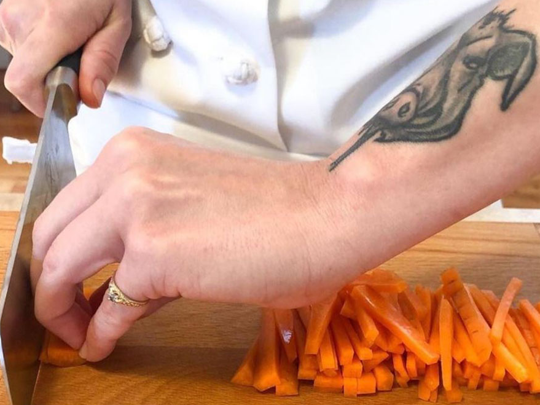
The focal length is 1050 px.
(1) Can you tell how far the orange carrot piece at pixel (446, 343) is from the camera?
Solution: 62.0 centimeters.
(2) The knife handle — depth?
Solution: 64.1 centimeters.
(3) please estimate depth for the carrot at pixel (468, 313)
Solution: 64.1 centimeters.
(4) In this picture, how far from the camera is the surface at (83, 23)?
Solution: 65.9 centimeters.
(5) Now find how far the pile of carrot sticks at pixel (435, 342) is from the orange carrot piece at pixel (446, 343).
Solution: 0.7 centimeters.
